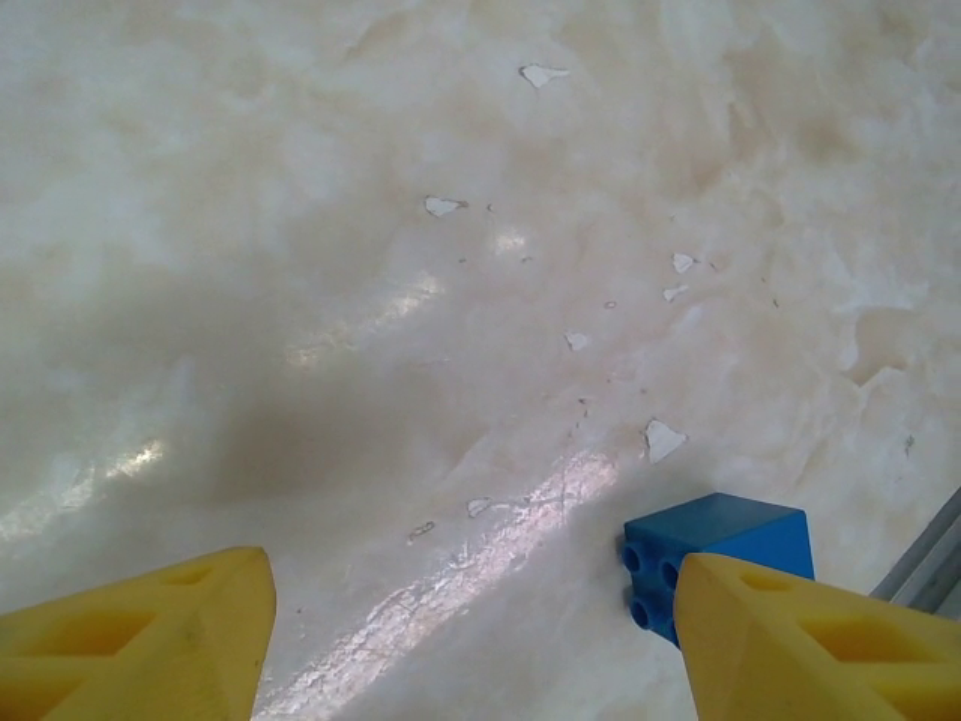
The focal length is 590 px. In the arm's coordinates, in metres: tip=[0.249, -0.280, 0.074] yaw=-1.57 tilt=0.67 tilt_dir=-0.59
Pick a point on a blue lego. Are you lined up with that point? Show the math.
Blue lego: at (756, 532)
Going straight down, the gripper lands at: (377, 520)
Gap right in the picture ≈ 0.094 m
Gap up in the picture ≈ -0.003 m
Picture right, in the arm's axes = (cos(yaw), sin(yaw)) = (cos(-1.57), sin(-1.57)) = (0.001, -1.000)
Picture up, in the arm's axes = (-sin(yaw), cos(yaw)) = (1.000, 0.001)
Move = gap right × picture right + gap up × picture up = 0.094 × (0.001, -1.000) + (-0.003) × (1.000, 0.001) = (-0.003, -0.094) m
New position = tip + move = (0.249, -0.280) + (-0.003, -0.094) = (0.246, -0.374) m
Distance to move = √((-0.003)² + (-0.094)²) = 0.094 m
Lined up (within 0.02 m)? 0.094 ≥ 0.02, so no
